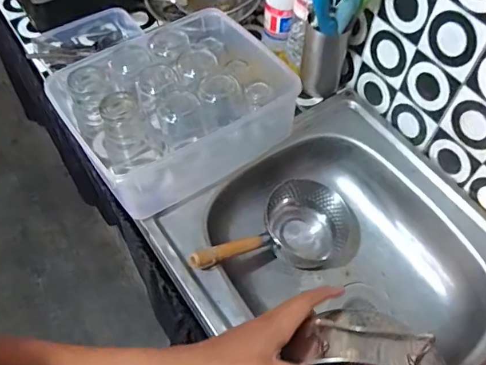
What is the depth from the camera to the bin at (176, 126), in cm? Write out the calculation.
Edge pixels: (86, 154), (275, 55)
Real size across the view ≈ 39.2 cm
Size in pixels = √((275 − 86)² + (154 − 55)²) = 213 px
Focal length ≈ 440 px
Distance = focal length × real size / size in pixels = 440 × 39.2 / 213 = 81.0 cm
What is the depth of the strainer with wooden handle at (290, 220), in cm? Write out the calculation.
Edge pixels: (194, 251), (357, 253)
Real size across the view ≈ 29.4 cm
Size in pixels = √((357 − 194)² + (253 − 251)²) = 163 px
Distance = focal length × real size / size in pixels = 440 × 29.4 / 163 = 79.4 cm
